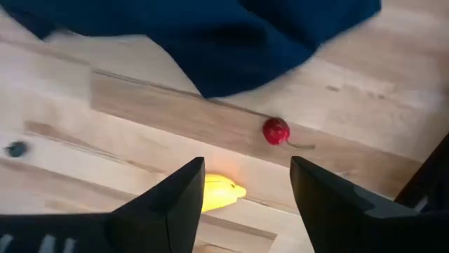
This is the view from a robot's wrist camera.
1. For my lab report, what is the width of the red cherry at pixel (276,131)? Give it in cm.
2.3 cm
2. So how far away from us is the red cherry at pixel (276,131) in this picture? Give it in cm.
18.6 cm
